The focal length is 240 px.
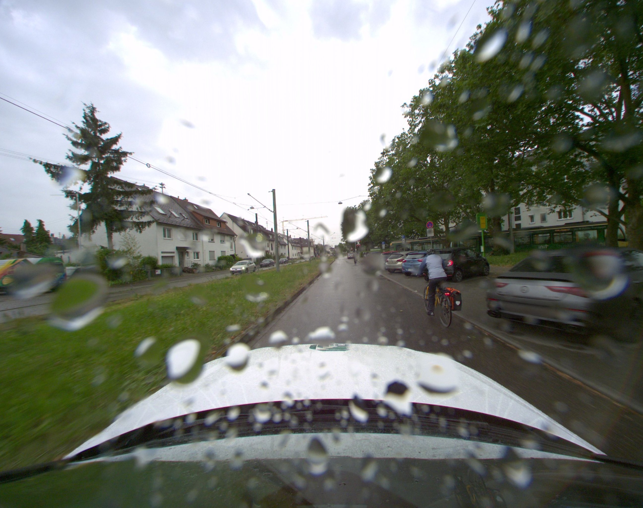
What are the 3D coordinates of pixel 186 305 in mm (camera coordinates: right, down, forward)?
(-3778, 1410, 6509)

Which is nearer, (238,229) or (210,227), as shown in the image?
(210,227)

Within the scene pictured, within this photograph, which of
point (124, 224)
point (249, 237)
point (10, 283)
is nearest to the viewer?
point (10, 283)

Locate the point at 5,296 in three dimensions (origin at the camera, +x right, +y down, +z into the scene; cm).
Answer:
(-2097, 285, 1573)

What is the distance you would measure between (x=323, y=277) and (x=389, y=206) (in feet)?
62.4

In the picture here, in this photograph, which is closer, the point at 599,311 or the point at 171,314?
the point at 599,311

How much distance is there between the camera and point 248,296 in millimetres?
7752

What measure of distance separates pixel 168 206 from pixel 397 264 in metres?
33.0

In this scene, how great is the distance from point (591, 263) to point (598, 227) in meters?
32.4

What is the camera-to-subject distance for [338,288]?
11.0m

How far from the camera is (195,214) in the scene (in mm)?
38811

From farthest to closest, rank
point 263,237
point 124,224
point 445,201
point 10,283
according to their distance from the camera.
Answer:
point 263,237 → point 445,201 → point 124,224 → point 10,283

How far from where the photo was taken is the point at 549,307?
3.82 m

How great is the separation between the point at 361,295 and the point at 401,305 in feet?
6.72

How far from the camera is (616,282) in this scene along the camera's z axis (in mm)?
3655

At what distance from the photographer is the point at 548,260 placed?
13.3 ft

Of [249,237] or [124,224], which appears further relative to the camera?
[249,237]

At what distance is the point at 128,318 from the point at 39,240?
9346 centimetres

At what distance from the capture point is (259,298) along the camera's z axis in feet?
24.0

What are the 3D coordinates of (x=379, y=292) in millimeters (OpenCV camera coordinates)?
(2115, 1540, 9509)

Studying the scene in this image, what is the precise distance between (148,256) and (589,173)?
36.3 m

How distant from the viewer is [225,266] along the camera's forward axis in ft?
126

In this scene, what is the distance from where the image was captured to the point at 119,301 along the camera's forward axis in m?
9.78
